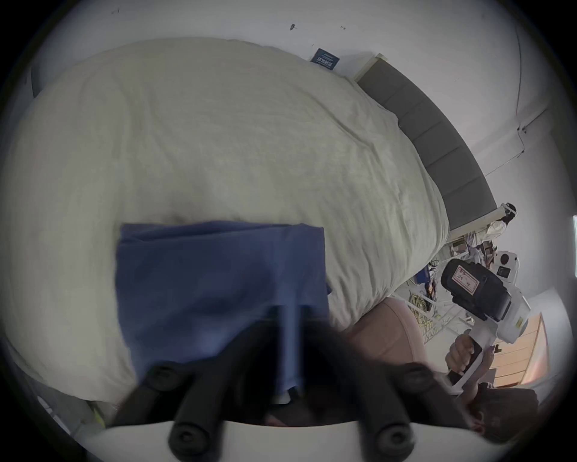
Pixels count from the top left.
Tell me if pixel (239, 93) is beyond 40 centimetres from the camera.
Nope
